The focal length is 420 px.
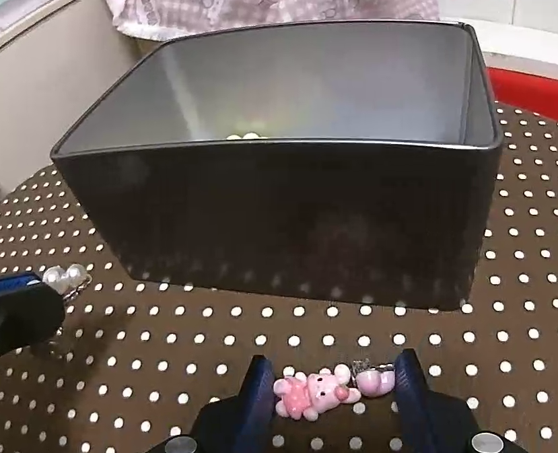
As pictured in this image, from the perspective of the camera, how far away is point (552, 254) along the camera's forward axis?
0.455ft

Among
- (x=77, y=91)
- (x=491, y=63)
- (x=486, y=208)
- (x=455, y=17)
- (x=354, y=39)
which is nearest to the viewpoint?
(x=486, y=208)

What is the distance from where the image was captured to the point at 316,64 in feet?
0.58

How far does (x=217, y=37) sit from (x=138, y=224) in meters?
0.10

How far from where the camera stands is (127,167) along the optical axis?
0.401 feet

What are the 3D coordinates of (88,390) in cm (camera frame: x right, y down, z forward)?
(-7.6, 6.0, 14.1)

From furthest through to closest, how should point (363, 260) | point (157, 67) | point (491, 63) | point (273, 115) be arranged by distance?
point (491, 63), point (273, 115), point (157, 67), point (363, 260)

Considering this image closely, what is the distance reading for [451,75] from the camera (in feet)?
0.53

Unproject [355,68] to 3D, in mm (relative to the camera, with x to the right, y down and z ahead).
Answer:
(32, -71, 175)

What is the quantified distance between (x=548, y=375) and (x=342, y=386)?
6.9 centimetres

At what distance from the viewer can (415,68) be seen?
165mm

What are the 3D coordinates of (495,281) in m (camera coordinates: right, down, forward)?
(0.079, 0.019, 0.137)

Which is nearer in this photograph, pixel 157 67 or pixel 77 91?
pixel 157 67

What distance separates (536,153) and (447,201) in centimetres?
12.3

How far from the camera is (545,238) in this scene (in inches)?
5.70

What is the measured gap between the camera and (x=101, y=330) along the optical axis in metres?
0.16

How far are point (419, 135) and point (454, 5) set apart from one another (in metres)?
1.27

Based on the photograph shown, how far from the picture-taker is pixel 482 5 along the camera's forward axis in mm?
1100

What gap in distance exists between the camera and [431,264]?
4.70 inches

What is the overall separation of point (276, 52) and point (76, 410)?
0.561ft

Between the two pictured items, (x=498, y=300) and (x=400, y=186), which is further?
(x=498, y=300)

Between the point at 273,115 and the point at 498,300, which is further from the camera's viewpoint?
the point at 273,115

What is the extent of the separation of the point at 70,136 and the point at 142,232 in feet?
0.15
